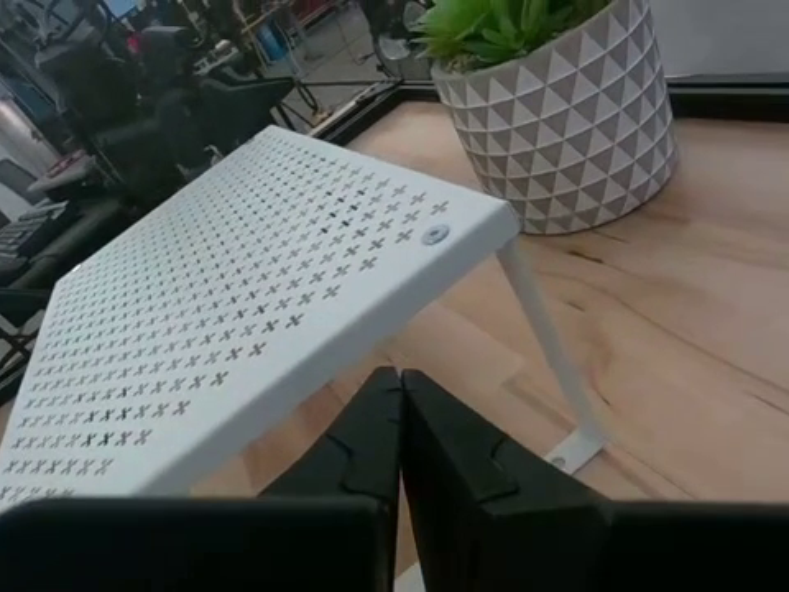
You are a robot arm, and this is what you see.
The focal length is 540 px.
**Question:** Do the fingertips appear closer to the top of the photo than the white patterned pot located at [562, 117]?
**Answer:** no

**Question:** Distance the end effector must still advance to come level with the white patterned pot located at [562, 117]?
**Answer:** approximately 9.1 inches

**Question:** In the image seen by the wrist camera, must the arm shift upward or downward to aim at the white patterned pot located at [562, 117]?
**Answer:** up

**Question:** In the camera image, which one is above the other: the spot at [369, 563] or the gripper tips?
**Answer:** the gripper tips

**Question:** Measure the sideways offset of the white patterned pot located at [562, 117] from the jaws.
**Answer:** 4.5 inches to the right

